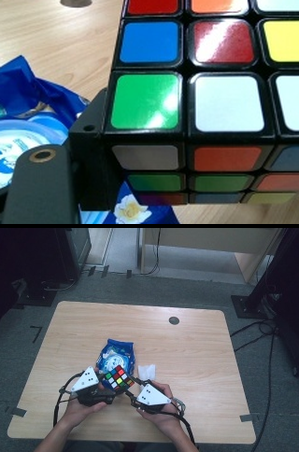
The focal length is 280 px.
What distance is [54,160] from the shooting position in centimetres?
7.3

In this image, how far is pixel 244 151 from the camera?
68mm

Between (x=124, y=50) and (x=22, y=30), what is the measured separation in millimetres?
347

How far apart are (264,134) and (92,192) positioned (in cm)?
5.0

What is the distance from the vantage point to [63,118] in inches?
9.20

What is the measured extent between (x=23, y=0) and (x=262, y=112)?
1.568 ft

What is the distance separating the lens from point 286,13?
0.263 feet

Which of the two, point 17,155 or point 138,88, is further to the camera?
point 17,155

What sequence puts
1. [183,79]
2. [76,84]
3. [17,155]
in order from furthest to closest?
[76,84]
[17,155]
[183,79]

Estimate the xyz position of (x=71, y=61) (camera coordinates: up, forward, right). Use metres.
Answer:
(0.059, 0.332, -0.088)

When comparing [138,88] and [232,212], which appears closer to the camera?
[138,88]

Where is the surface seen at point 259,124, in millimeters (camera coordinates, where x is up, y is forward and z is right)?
(-3, 65, 27)

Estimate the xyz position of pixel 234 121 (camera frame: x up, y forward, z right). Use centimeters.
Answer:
(-0.2, 6.6, 2.1)

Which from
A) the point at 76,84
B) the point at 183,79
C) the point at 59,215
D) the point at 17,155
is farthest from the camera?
the point at 76,84

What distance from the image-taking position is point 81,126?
0.255 feet

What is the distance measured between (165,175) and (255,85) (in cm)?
3.8

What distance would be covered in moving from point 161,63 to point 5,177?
143mm

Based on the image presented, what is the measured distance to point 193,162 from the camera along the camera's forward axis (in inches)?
3.02

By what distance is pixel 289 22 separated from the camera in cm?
7.8

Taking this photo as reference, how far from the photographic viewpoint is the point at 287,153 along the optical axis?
6.7 cm

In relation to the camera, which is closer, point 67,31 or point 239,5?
point 239,5

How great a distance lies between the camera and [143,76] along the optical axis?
0.077m
